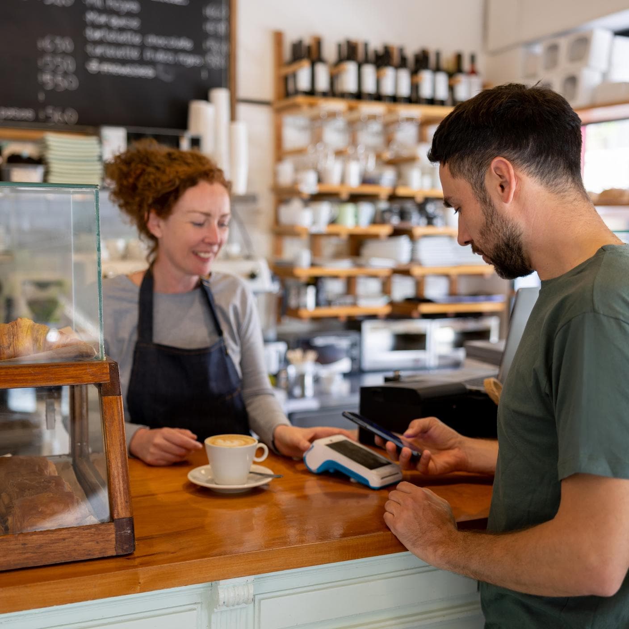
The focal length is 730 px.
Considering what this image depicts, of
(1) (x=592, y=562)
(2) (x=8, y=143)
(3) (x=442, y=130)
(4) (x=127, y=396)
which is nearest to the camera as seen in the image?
(1) (x=592, y=562)

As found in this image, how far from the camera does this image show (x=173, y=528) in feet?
4.44

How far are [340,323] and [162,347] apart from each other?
283 centimetres

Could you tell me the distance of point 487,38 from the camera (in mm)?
5164

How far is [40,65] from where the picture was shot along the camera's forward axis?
12.9 feet

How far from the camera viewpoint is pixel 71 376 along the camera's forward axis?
118 centimetres

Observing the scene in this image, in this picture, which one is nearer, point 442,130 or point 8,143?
point 442,130

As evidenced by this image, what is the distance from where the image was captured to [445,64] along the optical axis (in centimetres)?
509

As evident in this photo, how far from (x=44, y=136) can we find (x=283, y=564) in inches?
118

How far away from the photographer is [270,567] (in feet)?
4.16

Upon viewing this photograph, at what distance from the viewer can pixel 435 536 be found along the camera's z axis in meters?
1.31

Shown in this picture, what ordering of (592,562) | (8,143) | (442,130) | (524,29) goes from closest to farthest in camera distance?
(592,562)
(442,130)
(8,143)
(524,29)

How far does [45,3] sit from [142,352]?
269cm

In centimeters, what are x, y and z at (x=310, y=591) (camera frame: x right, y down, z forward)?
(-1, 52, 136)

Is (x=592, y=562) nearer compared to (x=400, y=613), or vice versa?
(x=592, y=562)

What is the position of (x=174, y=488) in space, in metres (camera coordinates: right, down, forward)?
(-0.31, 0.38, 1.60)

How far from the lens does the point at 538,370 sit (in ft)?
3.73

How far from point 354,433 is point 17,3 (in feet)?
10.4

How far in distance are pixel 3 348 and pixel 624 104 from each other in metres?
3.41

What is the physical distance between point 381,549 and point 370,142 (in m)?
3.93

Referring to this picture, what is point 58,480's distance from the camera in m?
1.32

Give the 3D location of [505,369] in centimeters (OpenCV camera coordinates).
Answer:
(50, 14, 191)

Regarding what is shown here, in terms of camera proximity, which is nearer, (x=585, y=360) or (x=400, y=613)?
(x=585, y=360)
